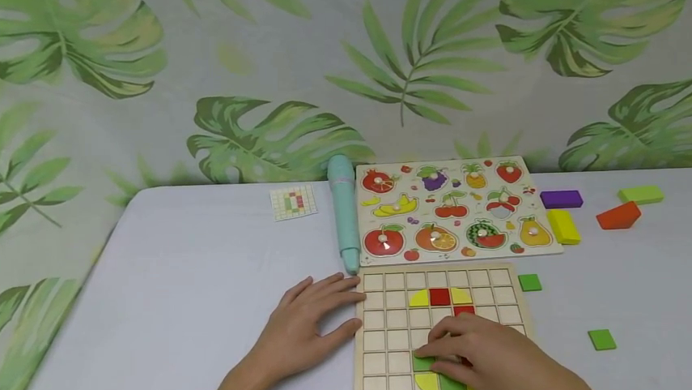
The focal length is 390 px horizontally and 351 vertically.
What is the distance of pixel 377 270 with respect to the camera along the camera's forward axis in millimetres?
545

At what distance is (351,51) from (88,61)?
1.037 feet

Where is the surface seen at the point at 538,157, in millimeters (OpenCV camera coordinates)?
(339, -73, 657)

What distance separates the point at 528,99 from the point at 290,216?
0.419m

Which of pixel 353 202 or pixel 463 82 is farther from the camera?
pixel 353 202

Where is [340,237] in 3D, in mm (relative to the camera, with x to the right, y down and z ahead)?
(-6, 68, 569)

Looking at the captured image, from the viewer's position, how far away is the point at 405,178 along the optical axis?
66.2cm

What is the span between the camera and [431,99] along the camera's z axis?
56.9 cm

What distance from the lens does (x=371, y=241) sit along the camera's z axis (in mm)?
581

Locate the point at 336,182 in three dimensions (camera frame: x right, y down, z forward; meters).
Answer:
(-0.014, -0.021, 0.626)

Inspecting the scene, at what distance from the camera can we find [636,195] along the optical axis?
565 mm

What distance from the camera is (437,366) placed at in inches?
16.86

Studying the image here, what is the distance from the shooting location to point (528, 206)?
1.941ft

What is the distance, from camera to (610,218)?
0.546 metres

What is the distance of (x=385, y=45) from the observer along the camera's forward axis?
19.35 inches

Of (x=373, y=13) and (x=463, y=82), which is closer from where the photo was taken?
(x=373, y=13)

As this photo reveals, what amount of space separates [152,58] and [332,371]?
477 millimetres

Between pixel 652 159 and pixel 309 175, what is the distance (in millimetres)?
615

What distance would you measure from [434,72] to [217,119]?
12.58 inches

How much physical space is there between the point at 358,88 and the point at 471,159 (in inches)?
10.20

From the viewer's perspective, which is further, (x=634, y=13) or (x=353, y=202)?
(x=353, y=202)
